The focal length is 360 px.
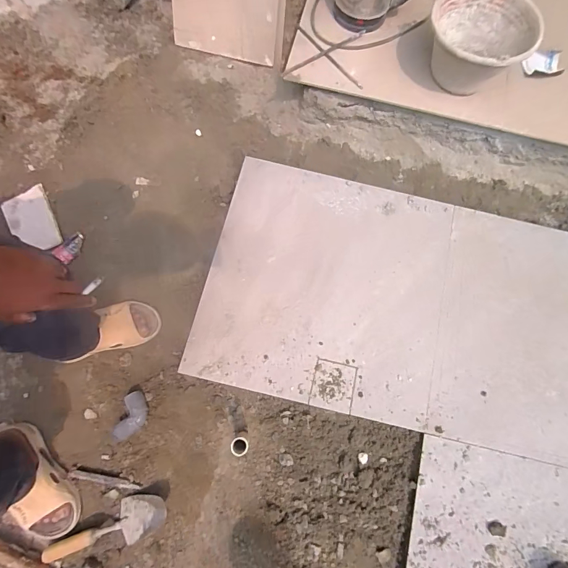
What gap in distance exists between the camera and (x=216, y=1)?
1.032 metres

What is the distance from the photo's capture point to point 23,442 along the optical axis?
823 mm

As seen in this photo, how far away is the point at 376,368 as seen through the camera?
0.867 metres

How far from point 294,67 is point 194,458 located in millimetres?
1021

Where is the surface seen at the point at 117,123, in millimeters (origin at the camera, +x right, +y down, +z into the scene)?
(-486, -472, 1063)

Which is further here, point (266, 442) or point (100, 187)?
point (100, 187)

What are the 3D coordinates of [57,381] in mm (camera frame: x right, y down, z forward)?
(-543, 232, 914)

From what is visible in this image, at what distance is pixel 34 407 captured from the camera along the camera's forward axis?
897mm

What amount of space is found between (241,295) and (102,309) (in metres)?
0.335

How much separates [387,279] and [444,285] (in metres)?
0.144

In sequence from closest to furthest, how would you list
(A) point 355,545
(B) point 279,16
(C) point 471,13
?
(A) point 355,545 < (C) point 471,13 < (B) point 279,16

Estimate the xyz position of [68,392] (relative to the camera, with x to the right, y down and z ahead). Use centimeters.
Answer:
(-51.4, 25.9, 90.9)

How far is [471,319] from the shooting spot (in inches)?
34.02

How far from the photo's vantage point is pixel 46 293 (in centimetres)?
49.9

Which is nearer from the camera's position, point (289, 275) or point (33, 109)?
point (289, 275)

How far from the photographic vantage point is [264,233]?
937 mm

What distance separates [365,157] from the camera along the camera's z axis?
1.053 metres

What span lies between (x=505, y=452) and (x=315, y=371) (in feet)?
1.547

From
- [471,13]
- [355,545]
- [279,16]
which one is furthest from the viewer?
[279,16]

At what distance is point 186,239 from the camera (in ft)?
3.271

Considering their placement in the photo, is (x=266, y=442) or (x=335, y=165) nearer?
(x=266, y=442)

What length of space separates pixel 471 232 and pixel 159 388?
35.06 inches

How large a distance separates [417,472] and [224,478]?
1.470ft
